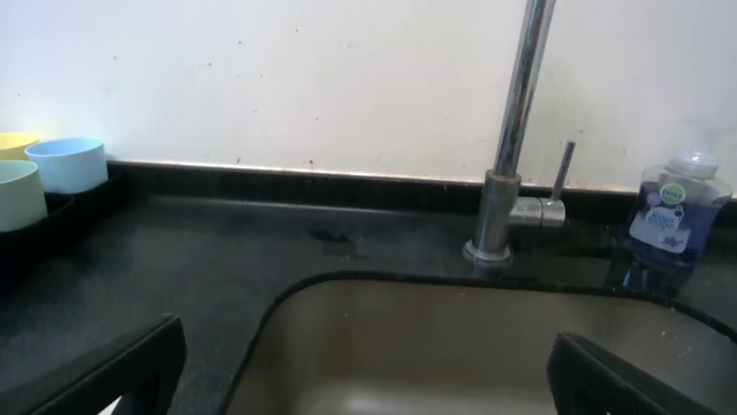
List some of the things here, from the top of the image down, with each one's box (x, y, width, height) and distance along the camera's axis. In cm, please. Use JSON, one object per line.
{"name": "chrome faucet", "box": [464, 0, 111, 266], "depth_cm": 39.6}
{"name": "blue cup", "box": [25, 137, 83, 57], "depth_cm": 43.3}
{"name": "purple soap bottle", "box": [623, 148, 109, 121], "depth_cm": 42.2}
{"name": "black tray", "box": [0, 172, 130, 112], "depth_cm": 41.3}
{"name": "metal sink", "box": [226, 280, 511, 135], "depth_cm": 43.3}

